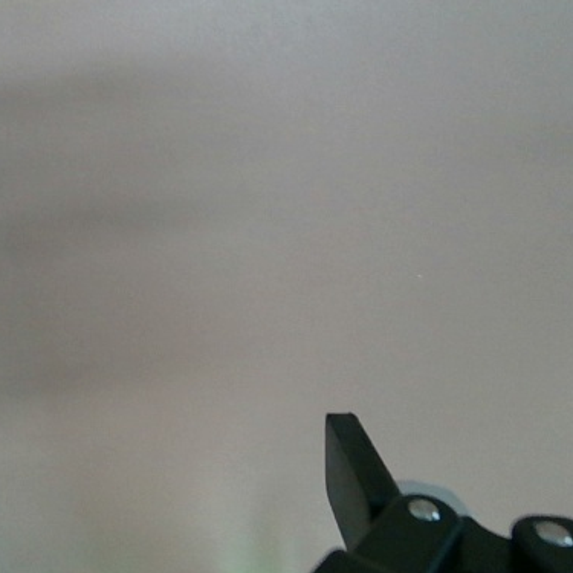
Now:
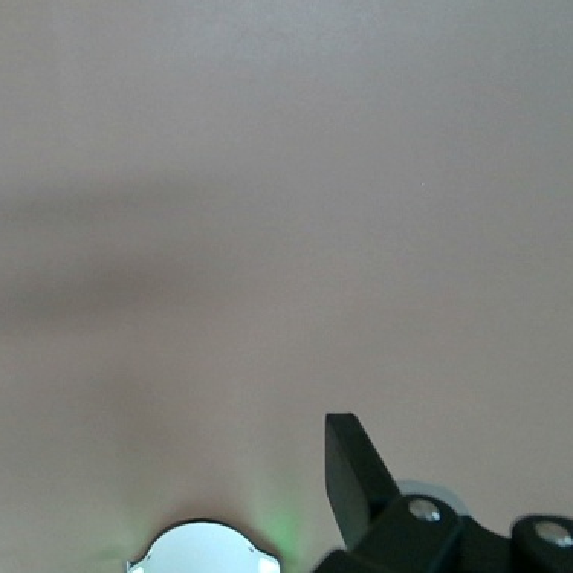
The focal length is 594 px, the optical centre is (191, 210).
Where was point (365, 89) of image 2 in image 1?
[354, 175]
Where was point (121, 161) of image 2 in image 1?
[71, 260]
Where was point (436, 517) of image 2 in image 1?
on the gripper
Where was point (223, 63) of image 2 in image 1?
[189, 149]
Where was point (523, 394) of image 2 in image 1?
[514, 481]
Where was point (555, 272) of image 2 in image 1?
[554, 361]
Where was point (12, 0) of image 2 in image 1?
out of view
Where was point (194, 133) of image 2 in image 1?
[156, 228]
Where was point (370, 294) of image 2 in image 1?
[356, 390]
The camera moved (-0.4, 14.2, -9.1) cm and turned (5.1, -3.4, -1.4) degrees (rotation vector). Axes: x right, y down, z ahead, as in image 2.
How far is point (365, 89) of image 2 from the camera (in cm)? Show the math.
Same point in image 1: (354, 175)
Lens distortion: small
With the camera's turn undone = (354, 175) rotated by (-5.1, 3.4, 1.4) degrees = (393, 232)
Disparity in y = 232 - 89 = 143 px
Pixels from centre = 232 - 210 = 22 px
Depth = (focal length * move down - pixels from centre * move ahead) / disparity = (594 * 14.2 - 22 * (-9.1)) / 143 = (8434.8 - (-200.2)) / 143 = 8635 / 143 = 60.4 cm
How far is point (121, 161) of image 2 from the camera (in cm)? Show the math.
Same point in image 1: (71, 260)
Lens distortion: small
With the camera's turn undone = (71, 260) rotated by (-5.1, 3.4, 1.4) degrees = (104, 310)
Disparity in y = 310 - 161 = 149 px
Pixels from centre = 310 - 210 = 100 px
Depth = (focal length * move down - pixels from centre * move ahead) / disparity = (594 * 14.2 - 100 * (-9.1)) / 149 = (8434.8 - (-910)) / 149 = 9344.8 / 149 = 62.7 cm
